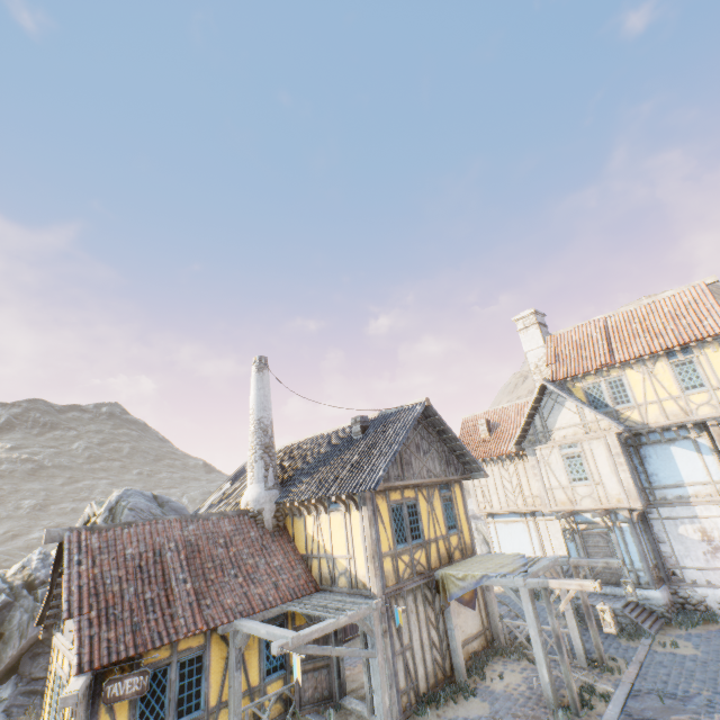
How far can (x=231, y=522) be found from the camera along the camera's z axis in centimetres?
1298

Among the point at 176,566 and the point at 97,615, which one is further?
the point at 176,566

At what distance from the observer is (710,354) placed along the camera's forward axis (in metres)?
14.2

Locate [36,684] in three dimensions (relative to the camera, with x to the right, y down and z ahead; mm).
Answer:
(-11588, 11629, 12898)

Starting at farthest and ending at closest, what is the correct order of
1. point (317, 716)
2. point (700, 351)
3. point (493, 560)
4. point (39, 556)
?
point (39, 556) > point (700, 351) > point (493, 560) > point (317, 716)

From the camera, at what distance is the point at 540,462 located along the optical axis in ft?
58.1

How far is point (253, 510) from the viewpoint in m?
13.6

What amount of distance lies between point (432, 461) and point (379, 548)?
4.10 meters

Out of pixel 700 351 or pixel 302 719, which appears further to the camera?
pixel 700 351

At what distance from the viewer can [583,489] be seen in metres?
16.2

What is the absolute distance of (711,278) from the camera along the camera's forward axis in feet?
52.6

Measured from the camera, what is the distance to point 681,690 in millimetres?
9461

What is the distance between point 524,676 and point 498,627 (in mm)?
2078

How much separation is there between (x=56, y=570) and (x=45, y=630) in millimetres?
2163

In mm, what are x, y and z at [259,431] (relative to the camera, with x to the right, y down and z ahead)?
(-4180, 2966, 14945)

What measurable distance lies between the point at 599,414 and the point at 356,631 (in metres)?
14.3

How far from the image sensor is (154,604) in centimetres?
953

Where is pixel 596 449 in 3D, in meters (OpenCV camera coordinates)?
(10.50, 3.97, 15.97)

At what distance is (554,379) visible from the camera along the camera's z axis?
17.8 meters

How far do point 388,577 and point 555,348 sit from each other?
14.8 metres

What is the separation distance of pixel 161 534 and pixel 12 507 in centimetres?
6410

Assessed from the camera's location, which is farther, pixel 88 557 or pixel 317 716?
pixel 317 716

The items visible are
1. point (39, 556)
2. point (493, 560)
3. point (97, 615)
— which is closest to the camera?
point (97, 615)
